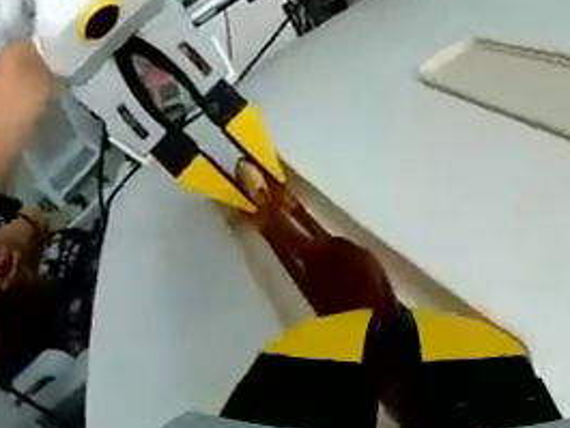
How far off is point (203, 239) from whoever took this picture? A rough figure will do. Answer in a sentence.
The z-distance from the camera to point (203, 239) is 31 centimetres.

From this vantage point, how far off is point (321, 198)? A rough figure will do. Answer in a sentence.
The depth of point (321, 198) is 26 centimetres.

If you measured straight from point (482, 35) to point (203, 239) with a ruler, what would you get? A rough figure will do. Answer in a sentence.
Point (203, 239) lies at a distance from point (482, 35) of about 26 centimetres.

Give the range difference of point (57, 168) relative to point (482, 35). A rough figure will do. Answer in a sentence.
Relative to the camera, point (57, 168) is deeper than point (482, 35) by 221 centimetres.

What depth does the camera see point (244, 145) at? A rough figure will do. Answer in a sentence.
Seen from the camera, point (244, 145) lies at a depth of 25 centimetres.

